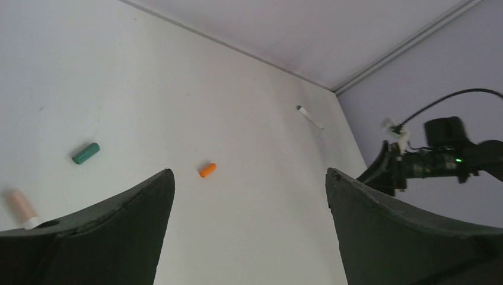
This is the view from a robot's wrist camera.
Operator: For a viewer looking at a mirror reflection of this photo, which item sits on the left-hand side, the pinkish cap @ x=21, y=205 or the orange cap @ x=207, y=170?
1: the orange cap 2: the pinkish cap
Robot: 1
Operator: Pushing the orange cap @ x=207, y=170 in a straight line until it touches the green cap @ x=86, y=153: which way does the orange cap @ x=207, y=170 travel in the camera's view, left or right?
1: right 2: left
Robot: 2
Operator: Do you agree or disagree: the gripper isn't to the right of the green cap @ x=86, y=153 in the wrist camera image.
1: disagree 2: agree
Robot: 1
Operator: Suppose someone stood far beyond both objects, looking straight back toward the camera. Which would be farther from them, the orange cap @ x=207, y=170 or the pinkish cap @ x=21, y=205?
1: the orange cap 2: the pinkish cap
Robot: 2
